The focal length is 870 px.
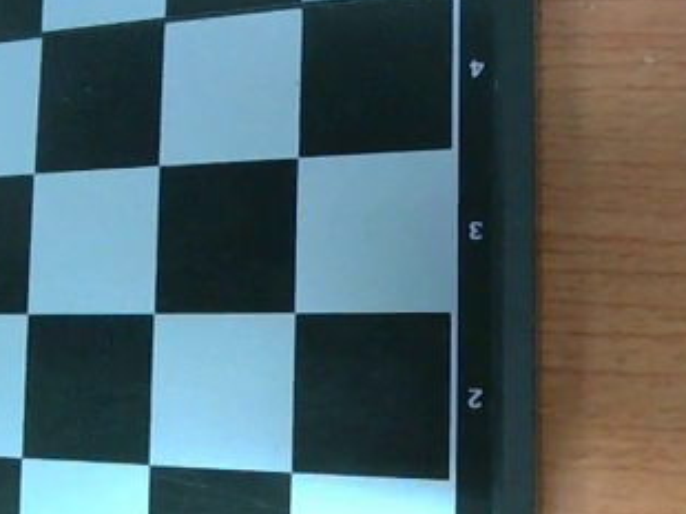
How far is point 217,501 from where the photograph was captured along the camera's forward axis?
17.4 centimetres

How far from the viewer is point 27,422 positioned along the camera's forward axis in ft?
0.62

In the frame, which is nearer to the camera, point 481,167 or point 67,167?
point 481,167

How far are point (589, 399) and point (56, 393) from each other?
0.370 feet

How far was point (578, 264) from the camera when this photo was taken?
17.4 centimetres

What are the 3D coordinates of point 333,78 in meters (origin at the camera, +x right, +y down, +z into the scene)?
(-0.002, -0.036, 0.178)

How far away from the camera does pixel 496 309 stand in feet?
0.53

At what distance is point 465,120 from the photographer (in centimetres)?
16.9

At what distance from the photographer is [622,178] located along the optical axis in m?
0.17

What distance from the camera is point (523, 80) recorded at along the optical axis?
16.7cm

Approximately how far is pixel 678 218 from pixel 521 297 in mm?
37

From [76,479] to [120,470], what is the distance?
1.1cm

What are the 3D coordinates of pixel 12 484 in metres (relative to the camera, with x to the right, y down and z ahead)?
(-0.073, 0.050, 0.189)

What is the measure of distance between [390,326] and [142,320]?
0.178 feet

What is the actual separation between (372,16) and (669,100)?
6.2 centimetres

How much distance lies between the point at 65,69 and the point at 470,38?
9.2cm

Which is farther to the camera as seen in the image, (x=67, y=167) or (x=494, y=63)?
(x=67, y=167)

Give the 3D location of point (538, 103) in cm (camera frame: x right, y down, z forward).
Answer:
(3.8, -3.0, 17.0)

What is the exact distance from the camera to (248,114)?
18.3 centimetres

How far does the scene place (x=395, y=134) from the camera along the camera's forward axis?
0.567ft
